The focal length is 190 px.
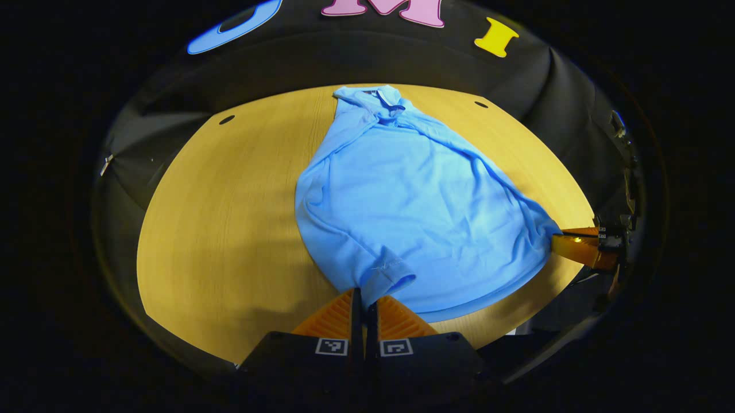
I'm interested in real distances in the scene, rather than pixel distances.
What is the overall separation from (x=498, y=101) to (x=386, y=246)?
93.0 centimetres

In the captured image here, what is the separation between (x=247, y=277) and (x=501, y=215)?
0.32 meters

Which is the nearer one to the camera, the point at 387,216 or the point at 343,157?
the point at 387,216

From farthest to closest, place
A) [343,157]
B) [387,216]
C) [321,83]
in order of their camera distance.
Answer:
[321,83], [343,157], [387,216]

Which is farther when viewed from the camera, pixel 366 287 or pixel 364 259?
pixel 364 259

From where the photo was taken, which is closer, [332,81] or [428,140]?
[428,140]

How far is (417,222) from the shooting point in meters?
0.19

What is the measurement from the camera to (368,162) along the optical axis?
24.0 centimetres

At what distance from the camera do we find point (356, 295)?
12.5 centimetres

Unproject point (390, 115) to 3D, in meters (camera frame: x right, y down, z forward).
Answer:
(0.045, -0.199, 0.296)

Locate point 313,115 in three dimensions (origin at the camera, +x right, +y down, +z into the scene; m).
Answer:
(-0.113, -0.233, 0.339)

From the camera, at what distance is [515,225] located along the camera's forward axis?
18.5 cm

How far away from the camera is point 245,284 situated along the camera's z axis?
0.15 m

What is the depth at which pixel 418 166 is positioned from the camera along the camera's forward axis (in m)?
0.24

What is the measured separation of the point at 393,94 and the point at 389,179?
0.33 metres

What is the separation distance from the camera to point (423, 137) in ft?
0.92

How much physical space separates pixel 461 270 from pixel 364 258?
0.328 ft

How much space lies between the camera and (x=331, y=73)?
1.367ft

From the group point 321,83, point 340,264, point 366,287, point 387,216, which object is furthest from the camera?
point 321,83

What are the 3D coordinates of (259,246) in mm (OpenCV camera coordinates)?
(-116, 45, 173)

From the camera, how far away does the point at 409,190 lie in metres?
0.22

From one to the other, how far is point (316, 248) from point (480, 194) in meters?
0.22

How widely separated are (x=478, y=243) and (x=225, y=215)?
0.32m
